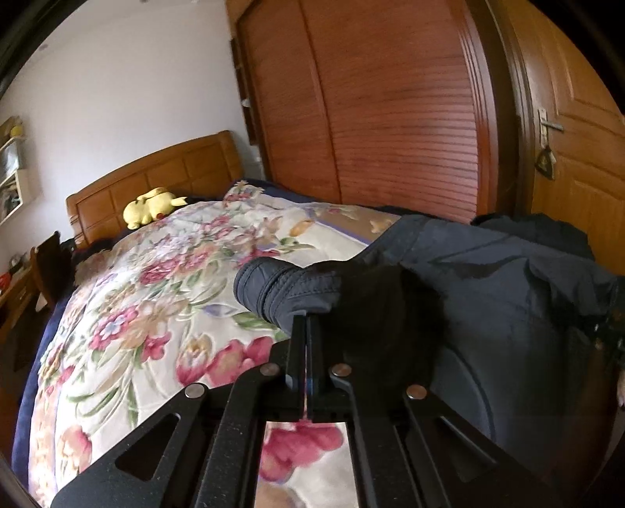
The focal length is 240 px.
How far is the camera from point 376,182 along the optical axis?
2.776 feet

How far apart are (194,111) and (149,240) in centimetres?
105.2

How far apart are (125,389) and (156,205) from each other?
123.2 cm

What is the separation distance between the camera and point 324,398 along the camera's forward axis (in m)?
0.07

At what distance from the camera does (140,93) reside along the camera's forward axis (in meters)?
1.11

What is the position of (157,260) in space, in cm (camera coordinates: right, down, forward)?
(-62.3, -0.8, 87.5)

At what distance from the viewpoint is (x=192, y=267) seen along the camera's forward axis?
2.447 ft

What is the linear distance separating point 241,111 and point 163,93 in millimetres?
670

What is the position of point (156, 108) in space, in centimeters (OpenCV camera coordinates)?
(-109.2, -112.4, 123.9)

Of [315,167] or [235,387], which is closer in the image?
[235,387]

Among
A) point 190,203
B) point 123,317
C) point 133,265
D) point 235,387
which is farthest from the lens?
point 190,203

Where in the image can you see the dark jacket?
(508, 281)

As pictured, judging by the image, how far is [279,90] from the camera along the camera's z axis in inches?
41.96

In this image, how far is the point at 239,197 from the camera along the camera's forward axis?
1.37 metres

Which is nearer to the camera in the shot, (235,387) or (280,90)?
(235,387)

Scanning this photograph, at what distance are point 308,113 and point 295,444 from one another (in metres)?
1.19

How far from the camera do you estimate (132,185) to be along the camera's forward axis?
1281 millimetres

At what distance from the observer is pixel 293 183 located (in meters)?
1.36
